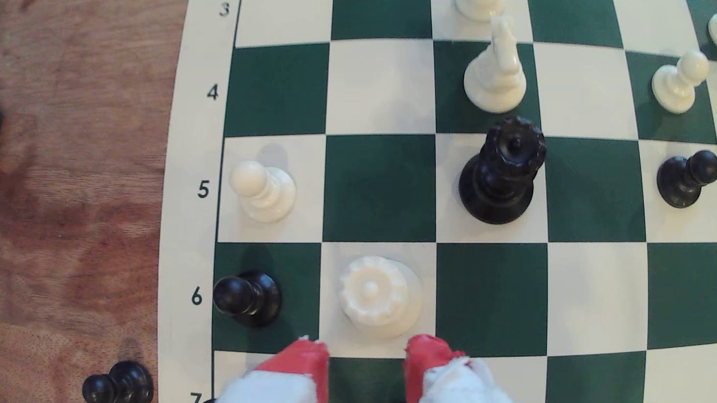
As for the point at (370,290) and the point at (311,204), the farther away is the point at (311,204).
As for the point at (417,106) and the point at (589,375), the farther away is the point at (417,106).
The vector from the point at (634,114) to the point at (656,159) has a length of 18 mm.
Along the camera's viewing axis, the point at (604,61) is 200 mm out.
